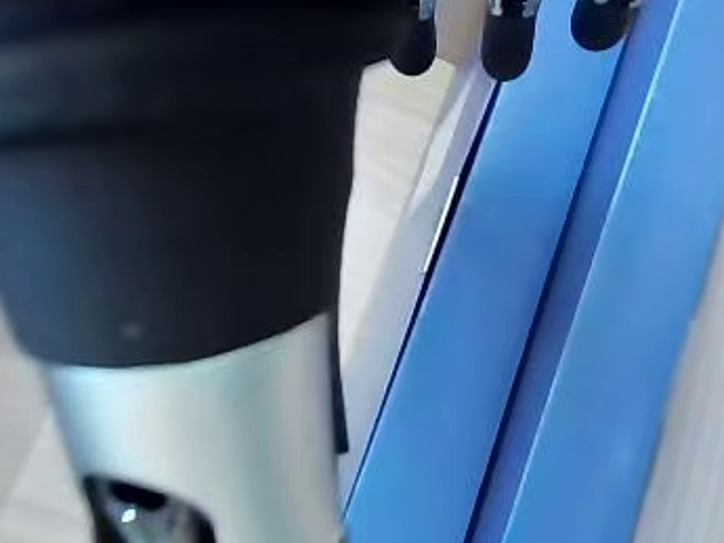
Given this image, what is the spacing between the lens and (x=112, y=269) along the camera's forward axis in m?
0.07

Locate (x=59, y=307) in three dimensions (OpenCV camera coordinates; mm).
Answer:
(-32, 4, 70)

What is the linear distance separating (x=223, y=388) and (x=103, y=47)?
0.04 m

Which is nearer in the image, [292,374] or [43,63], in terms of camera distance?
[43,63]

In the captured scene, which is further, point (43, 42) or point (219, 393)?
point (219, 393)

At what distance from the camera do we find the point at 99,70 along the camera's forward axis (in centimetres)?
5.4

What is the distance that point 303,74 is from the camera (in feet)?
0.20

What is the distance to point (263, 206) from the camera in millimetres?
70

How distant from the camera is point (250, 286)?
7.7 cm

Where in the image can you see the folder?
[603,311]

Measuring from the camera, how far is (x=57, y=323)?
72 millimetres

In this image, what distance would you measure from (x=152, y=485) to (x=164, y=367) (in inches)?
0.58

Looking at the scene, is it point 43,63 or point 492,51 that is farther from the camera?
point 492,51

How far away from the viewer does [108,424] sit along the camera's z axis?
3.15 inches

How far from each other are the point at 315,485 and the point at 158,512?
2.0 centimetres

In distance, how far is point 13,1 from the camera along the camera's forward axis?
5.1 cm

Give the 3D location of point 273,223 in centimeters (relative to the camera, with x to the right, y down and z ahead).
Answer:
(-1.0, -0.6, 7.3)
